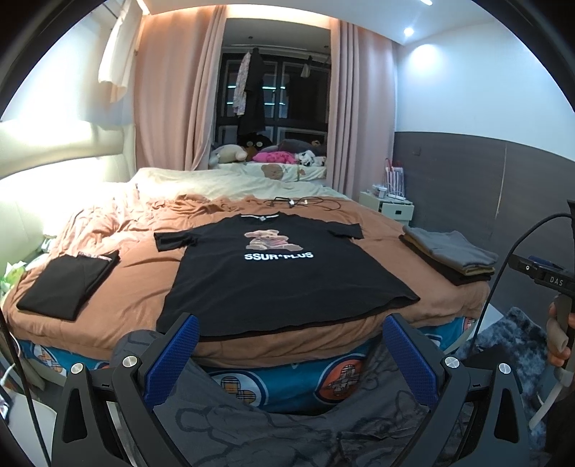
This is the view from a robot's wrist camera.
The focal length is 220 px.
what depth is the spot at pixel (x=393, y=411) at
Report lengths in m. approximately 0.239m
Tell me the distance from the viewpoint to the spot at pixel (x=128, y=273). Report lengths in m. approximately 0.487m
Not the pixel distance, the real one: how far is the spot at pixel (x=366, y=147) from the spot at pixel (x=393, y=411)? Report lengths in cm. approximately 213.3cm
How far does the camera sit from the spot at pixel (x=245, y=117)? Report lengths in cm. approximately 190.5cm
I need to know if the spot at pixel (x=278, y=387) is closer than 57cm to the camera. yes
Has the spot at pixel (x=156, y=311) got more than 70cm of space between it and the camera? no
